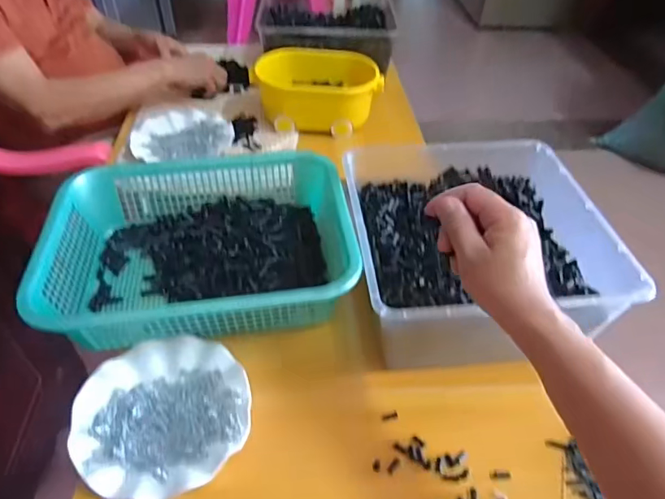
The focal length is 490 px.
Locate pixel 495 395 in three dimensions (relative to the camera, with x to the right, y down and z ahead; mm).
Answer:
(188, 168, 563)

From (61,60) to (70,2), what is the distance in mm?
180

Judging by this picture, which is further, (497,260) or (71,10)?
(71,10)

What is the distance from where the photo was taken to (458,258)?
15.82 inches

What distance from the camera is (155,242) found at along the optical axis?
2.358 ft

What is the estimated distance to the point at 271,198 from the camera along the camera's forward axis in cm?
76.7

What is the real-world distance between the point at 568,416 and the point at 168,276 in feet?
1.69

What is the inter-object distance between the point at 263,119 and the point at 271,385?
57.8 centimetres

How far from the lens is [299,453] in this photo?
532 mm

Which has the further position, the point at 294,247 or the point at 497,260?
the point at 294,247

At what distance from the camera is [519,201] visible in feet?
2.27

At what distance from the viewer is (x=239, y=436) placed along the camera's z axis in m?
0.50

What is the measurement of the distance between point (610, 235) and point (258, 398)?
0.45m

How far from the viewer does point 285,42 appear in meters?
1.07

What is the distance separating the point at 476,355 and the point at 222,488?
32.1cm

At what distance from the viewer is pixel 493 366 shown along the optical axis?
57.9cm

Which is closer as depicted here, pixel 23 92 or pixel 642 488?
pixel 642 488

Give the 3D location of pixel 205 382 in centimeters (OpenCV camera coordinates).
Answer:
(-14.6, 15.3, 56.2)

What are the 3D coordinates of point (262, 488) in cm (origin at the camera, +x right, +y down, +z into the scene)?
(-7.2, 24.7, 50.6)

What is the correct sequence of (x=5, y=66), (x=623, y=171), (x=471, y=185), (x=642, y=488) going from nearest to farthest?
(x=642, y=488)
(x=471, y=185)
(x=5, y=66)
(x=623, y=171)

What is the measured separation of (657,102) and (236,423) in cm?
176.5

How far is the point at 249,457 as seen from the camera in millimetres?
526

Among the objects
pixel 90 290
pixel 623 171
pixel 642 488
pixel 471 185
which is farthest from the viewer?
pixel 623 171
